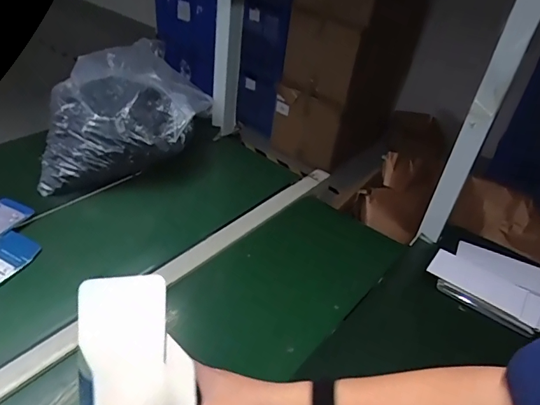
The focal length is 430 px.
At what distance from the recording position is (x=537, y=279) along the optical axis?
82.7 cm

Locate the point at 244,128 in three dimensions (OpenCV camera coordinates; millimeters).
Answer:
(-121, -355, 2097)

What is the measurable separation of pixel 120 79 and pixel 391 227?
67.4 cm

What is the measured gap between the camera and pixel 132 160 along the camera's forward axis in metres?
0.85

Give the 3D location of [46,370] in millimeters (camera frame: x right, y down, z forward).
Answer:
(-295, 221, 574)

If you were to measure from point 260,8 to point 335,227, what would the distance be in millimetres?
1324

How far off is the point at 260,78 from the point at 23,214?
1495mm

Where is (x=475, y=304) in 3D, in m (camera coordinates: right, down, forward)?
(0.336, 0.167, 0.712)

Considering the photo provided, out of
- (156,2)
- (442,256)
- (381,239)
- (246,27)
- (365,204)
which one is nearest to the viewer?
(442,256)

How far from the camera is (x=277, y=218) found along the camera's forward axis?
78.0 centimetres

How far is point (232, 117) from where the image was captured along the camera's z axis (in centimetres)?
103.9

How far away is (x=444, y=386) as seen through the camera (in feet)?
1.14

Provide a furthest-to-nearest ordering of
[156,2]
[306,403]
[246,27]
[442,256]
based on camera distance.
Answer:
[156,2]
[246,27]
[442,256]
[306,403]

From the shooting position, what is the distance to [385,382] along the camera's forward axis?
371 millimetres

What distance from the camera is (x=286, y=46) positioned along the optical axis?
1933 millimetres

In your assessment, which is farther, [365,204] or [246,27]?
[246,27]

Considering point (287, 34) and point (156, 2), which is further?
point (156, 2)

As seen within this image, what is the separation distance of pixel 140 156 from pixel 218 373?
0.55 m

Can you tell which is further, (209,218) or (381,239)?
(209,218)

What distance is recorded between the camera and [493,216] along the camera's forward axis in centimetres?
120.0

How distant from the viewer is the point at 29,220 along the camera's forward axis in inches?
30.10

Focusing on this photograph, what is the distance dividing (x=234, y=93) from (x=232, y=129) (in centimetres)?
8.5

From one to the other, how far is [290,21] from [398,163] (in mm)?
1050
